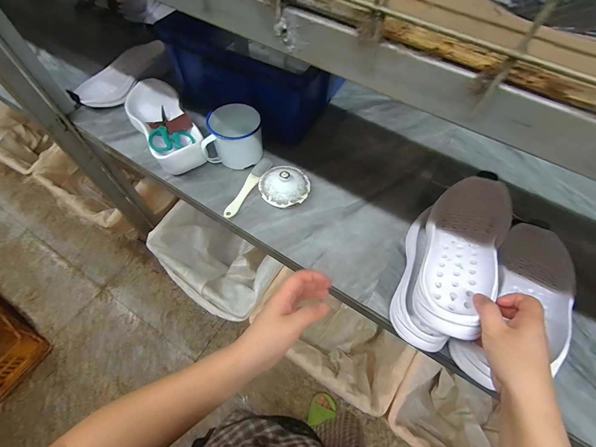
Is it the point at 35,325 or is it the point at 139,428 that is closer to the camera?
the point at 139,428

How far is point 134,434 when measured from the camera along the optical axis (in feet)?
0.93

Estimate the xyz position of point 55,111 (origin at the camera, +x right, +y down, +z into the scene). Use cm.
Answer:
(-56.7, -26.3, 65.1)

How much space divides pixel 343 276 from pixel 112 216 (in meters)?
0.98

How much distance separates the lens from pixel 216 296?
90.0cm

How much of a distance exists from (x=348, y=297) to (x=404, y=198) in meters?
0.25

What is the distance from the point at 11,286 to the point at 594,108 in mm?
2182

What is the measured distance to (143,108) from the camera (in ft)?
2.20

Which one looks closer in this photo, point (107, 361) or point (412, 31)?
point (412, 31)

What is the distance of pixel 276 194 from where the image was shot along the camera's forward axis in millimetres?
542

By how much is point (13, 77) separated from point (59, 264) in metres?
1.23

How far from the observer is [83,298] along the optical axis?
1.40m

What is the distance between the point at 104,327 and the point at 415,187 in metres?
1.51

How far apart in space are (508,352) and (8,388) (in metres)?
1.82

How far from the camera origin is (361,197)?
581 mm

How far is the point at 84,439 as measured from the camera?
279mm

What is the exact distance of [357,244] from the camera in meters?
0.52

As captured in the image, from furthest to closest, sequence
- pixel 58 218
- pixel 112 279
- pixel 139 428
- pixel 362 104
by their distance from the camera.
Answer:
pixel 58 218, pixel 112 279, pixel 362 104, pixel 139 428

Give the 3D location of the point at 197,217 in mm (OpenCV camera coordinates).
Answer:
(-419, -24, 1165)

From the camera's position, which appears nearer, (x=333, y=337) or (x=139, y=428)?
(x=139, y=428)

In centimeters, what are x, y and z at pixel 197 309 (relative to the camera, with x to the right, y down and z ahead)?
(-49.6, 42.5, 137.1)

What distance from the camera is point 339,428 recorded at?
64.9 centimetres

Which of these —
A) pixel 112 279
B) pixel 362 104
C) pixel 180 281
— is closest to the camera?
pixel 362 104
